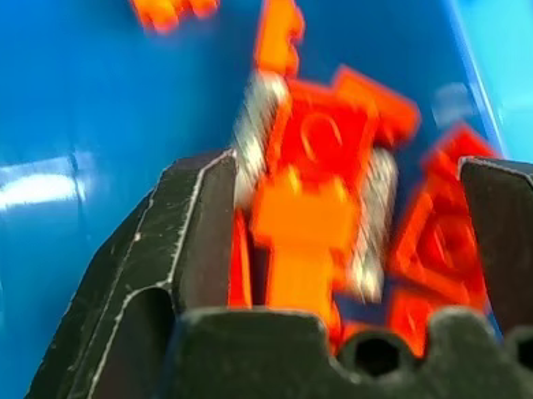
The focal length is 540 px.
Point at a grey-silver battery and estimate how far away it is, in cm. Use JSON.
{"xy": [268, 89], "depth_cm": 17.5}
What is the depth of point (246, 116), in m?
0.17
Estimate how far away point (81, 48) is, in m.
0.18
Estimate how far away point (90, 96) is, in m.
0.18
